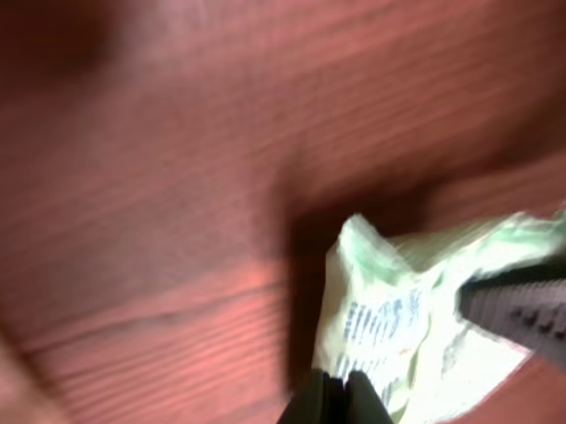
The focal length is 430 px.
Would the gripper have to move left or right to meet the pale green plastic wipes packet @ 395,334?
right
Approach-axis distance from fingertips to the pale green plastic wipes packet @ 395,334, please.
6.6 cm
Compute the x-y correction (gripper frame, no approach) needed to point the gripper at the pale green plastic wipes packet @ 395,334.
right 2.5 cm, down 3.7 cm
